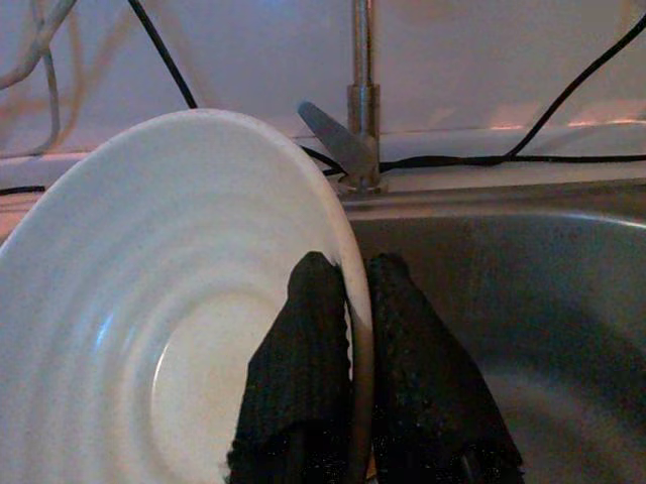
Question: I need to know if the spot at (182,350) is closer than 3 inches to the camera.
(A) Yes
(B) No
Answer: B

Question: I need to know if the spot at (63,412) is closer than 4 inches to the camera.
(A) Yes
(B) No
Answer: B

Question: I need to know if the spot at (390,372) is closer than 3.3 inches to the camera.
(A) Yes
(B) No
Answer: A

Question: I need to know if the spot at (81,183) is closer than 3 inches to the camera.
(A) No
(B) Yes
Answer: A

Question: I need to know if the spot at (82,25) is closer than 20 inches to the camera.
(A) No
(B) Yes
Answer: B

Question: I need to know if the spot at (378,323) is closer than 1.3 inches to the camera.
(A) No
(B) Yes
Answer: A

